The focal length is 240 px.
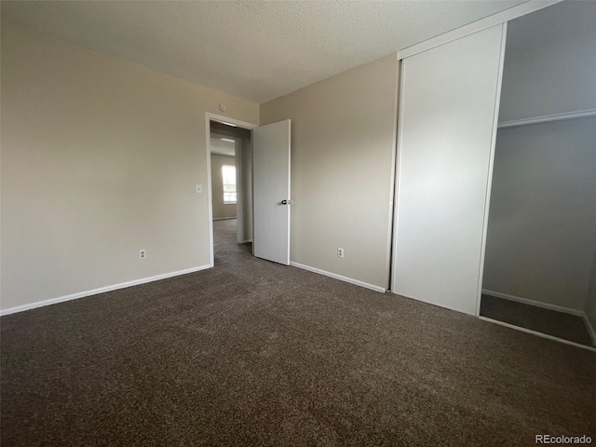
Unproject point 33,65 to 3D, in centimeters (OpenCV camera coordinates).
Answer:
(-239, -143, 216)

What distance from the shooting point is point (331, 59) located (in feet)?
8.53

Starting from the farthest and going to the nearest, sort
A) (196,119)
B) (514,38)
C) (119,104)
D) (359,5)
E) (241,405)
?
(196,119) → (119,104) → (514,38) → (359,5) → (241,405)

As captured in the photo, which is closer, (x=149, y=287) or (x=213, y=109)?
(x=149, y=287)

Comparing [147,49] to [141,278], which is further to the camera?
[141,278]

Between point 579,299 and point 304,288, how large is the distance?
2.65 metres

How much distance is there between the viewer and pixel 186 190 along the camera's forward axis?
10.7 feet

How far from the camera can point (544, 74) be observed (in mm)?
2328

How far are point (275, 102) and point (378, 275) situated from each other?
2.96 meters

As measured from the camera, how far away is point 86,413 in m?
1.21

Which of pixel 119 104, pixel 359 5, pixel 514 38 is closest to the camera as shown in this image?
pixel 359 5

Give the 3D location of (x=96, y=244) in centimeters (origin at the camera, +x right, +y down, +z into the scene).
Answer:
(-219, 23, 260)

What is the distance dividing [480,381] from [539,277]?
1.75m

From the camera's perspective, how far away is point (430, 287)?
246 centimetres

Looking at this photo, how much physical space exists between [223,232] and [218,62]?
14.9 ft

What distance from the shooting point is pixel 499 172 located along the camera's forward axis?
2.60 meters

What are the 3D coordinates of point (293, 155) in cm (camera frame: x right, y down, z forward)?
(-6, -101, 357)

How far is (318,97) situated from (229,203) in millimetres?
7162

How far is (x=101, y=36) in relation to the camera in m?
2.23

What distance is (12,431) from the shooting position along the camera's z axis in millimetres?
1103

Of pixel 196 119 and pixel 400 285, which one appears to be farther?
pixel 196 119

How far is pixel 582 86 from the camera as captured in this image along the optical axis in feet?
7.09

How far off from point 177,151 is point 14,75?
1417mm
